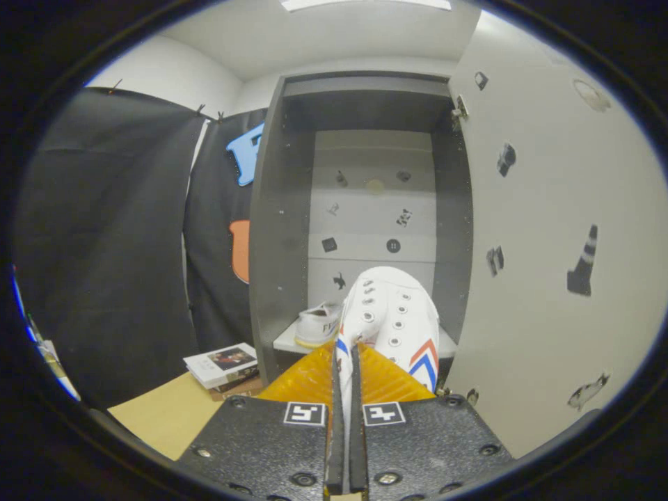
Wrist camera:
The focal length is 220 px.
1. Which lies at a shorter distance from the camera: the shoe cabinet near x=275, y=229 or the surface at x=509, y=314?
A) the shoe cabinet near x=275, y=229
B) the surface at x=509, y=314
B
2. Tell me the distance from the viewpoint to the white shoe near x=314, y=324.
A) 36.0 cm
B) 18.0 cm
A
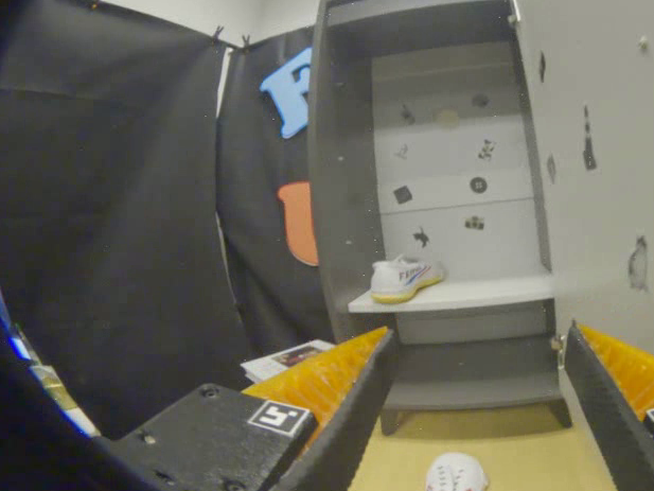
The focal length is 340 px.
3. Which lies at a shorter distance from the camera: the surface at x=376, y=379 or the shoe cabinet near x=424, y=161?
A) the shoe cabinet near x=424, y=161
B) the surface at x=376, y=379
B
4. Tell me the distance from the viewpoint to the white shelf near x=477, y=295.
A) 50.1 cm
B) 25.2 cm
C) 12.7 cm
A
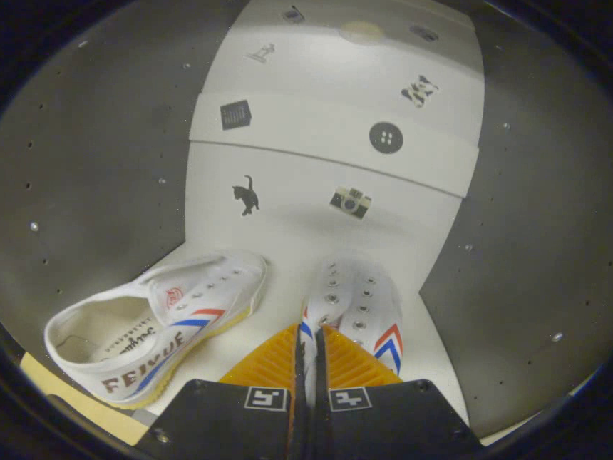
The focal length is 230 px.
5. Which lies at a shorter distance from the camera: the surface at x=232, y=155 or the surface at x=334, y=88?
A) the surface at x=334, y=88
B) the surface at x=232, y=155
A
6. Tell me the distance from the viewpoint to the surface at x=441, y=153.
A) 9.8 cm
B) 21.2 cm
B
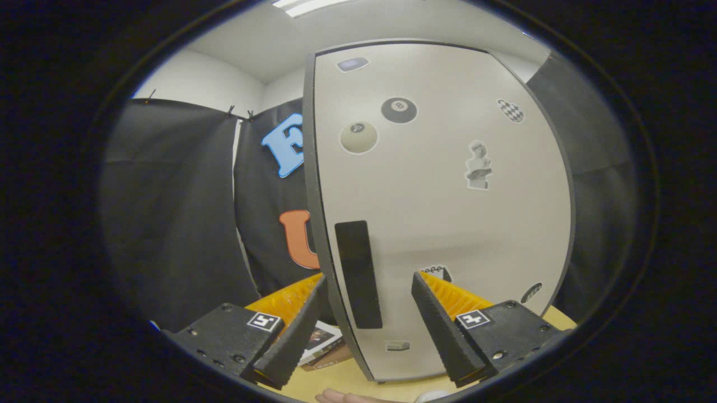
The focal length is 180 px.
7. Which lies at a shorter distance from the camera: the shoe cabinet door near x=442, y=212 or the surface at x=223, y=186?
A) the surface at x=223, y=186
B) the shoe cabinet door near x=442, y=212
B
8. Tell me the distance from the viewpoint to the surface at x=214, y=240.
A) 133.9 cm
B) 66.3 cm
B
